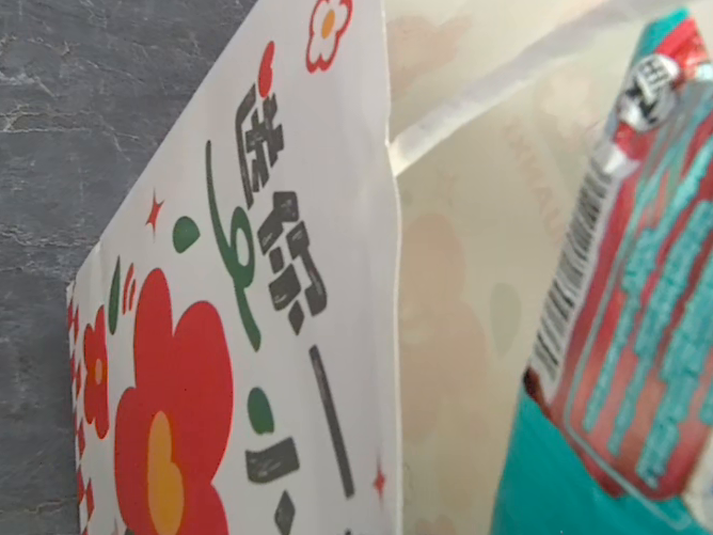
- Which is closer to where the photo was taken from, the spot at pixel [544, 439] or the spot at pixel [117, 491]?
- The spot at pixel [544, 439].
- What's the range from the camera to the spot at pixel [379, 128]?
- 109 mm.
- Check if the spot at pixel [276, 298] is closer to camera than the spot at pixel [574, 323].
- No.
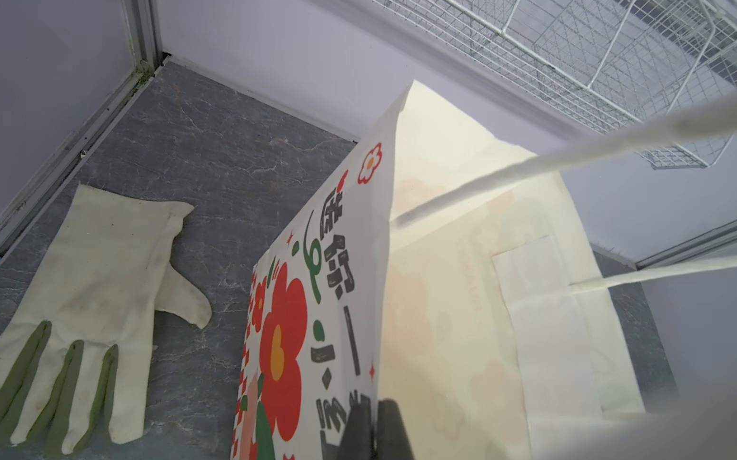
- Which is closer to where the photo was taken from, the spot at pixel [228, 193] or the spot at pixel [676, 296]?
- The spot at pixel [228, 193].
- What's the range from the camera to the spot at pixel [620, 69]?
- 480 mm.
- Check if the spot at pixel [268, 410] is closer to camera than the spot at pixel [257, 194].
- Yes.
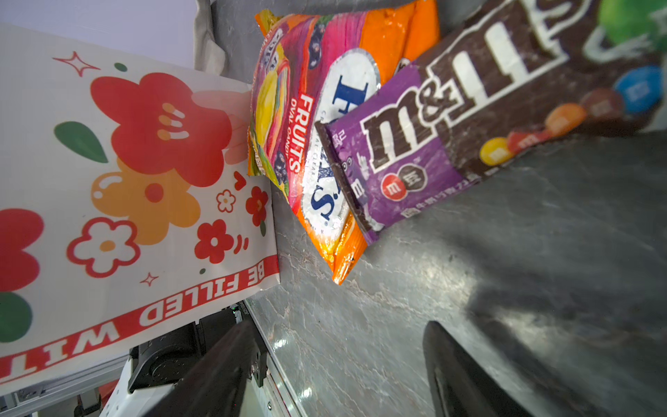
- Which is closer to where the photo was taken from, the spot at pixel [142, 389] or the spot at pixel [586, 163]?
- The spot at pixel [586, 163].
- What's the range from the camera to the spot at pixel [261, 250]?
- 236 mm.
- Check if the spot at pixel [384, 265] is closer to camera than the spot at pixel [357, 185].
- No.
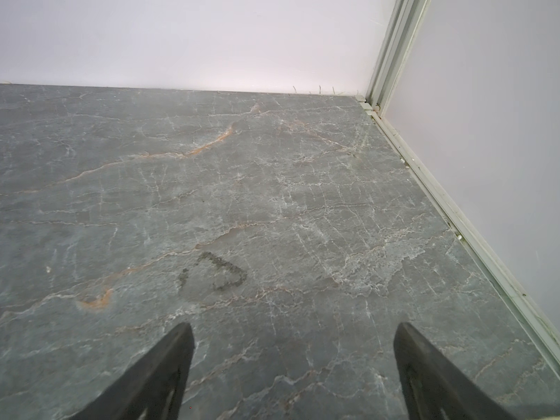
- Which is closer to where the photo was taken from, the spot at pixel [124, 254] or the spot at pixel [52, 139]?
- The spot at pixel [124, 254].
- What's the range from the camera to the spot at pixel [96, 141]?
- 273 mm.
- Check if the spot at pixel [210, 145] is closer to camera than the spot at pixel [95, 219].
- No.
